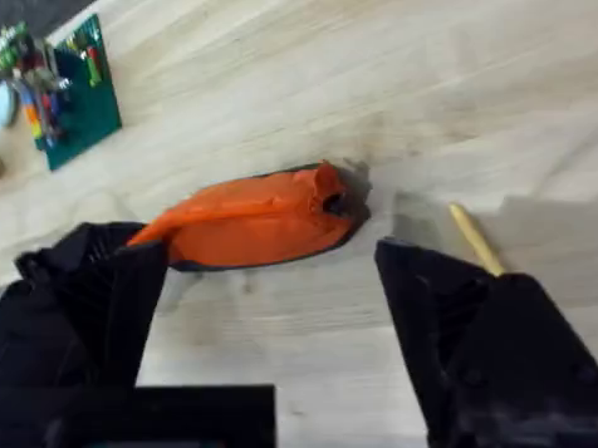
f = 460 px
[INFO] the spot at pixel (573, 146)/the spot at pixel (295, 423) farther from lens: the spot at pixel (295, 423)
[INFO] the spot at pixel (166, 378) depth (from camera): 543 millimeters
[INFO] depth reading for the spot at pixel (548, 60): 340 millimeters
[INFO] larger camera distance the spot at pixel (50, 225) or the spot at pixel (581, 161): the spot at pixel (50, 225)
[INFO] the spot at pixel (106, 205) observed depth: 585 millimeters
